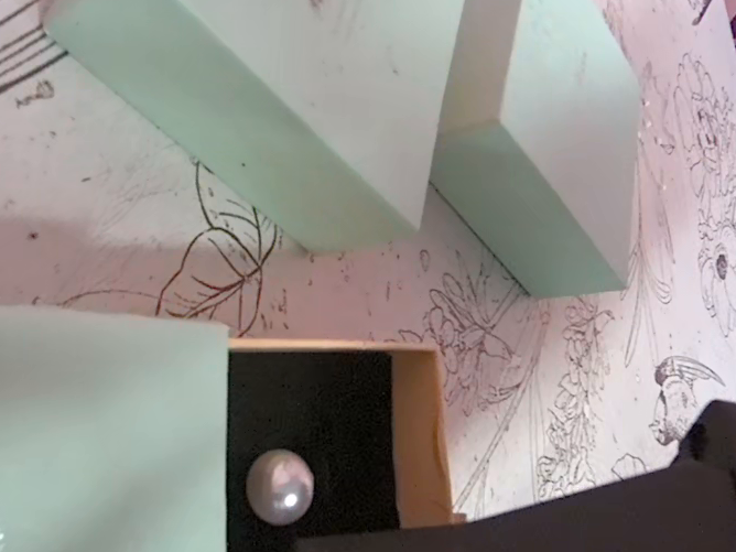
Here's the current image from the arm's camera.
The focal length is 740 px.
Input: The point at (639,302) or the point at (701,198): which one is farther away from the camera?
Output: The point at (701,198)
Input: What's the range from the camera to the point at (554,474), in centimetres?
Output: Approx. 29.5cm
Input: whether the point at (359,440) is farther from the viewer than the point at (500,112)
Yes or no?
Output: No
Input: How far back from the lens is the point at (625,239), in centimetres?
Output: Approx. 28.0cm
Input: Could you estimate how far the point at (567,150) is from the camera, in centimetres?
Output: Approx. 25.1cm
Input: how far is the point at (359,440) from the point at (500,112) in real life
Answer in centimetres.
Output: Approx. 10.0cm
